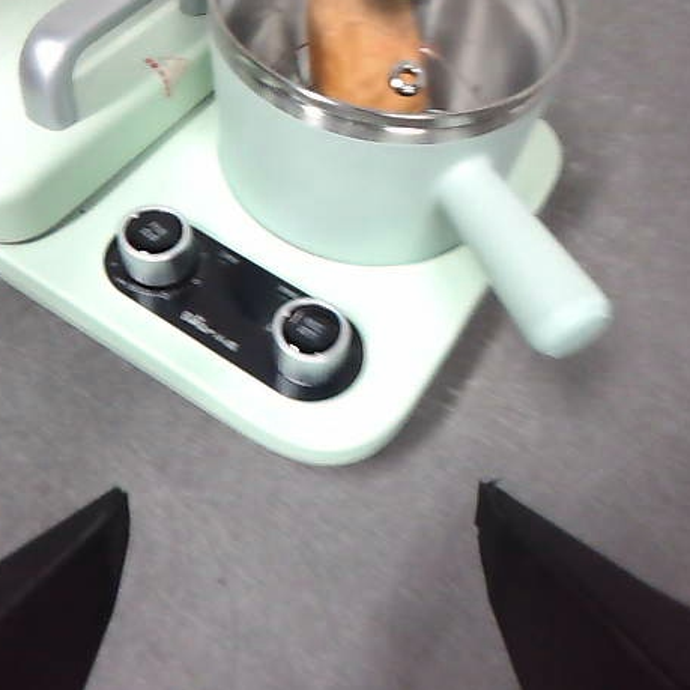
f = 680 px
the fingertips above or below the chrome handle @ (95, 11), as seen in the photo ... Below
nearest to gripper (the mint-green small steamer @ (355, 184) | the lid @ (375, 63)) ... The mint-green small steamer
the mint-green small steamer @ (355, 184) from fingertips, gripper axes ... Right: 2 centimetres; up: 3 centimetres; forward: 19 centimetres
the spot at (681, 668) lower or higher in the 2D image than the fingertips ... Lower
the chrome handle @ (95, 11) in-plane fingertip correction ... Left: 9 centimetres; up: 10 centimetres
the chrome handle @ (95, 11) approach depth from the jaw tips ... 24 centimetres
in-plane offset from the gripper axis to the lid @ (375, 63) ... Right: 3 centimetres; up: 8 centimetres
